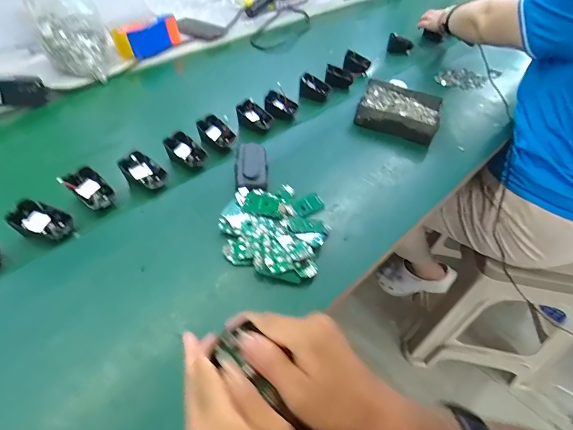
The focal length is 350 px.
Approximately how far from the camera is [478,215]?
767mm

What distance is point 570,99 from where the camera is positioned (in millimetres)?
642

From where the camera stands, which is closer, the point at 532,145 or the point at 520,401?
the point at 532,145

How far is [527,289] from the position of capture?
79.8 centimetres

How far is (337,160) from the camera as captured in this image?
1.962ft

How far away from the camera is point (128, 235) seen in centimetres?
50.8

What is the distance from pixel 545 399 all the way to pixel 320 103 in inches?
44.64

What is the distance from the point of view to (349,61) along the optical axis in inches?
33.38

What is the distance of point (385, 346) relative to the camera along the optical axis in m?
1.130

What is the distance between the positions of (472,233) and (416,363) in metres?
0.535

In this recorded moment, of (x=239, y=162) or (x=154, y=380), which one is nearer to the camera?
(x=154, y=380)

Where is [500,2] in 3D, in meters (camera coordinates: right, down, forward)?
(0.451, -0.447, 0.726)

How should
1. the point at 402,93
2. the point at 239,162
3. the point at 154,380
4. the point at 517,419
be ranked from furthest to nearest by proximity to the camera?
1. the point at 517,419
2. the point at 402,93
3. the point at 239,162
4. the point at 154,380

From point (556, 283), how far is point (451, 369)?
1.496 feet

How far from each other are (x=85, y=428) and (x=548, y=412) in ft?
4.112

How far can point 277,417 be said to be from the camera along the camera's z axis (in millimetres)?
246

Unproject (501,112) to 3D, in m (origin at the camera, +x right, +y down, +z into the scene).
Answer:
(0.477, -0.228, 0.767)

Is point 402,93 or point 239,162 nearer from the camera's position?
point 239,162

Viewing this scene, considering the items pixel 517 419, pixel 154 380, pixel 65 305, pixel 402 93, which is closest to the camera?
pixel 154 380

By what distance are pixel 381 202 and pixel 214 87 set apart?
610mm

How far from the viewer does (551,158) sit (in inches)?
26.36

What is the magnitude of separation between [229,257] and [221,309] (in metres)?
0.069

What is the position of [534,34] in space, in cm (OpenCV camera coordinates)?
(46.5, -34.0, 64.9)
